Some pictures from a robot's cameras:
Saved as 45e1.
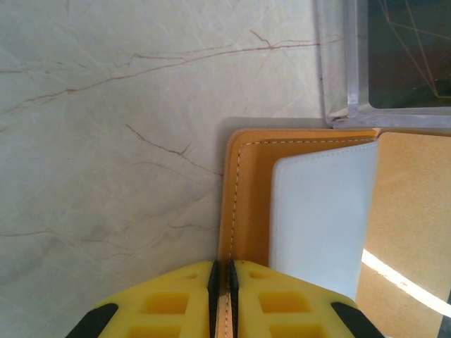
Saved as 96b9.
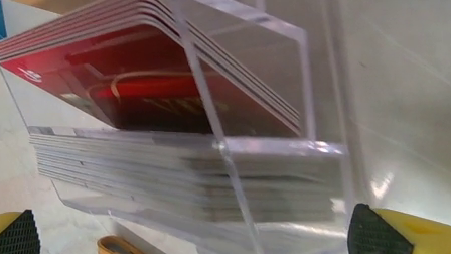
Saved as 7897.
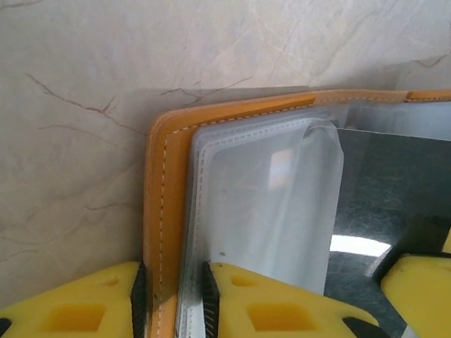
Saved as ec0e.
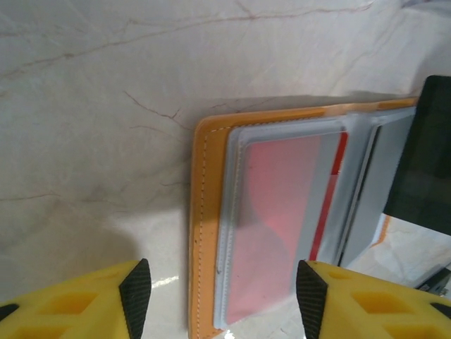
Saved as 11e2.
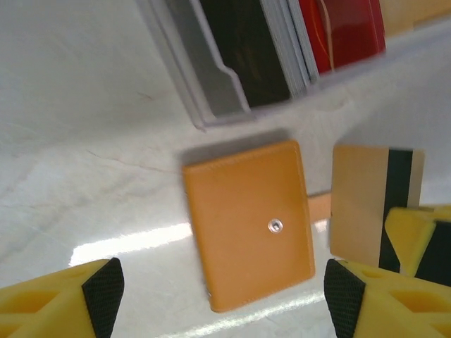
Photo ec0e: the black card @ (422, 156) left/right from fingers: 0.114 metres to the right.
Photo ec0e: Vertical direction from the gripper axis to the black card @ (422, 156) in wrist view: Up.
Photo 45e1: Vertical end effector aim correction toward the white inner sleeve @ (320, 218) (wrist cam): Up.
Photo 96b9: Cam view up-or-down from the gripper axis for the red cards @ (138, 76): Up.
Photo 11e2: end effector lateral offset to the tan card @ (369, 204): 0.099 metres to the right.
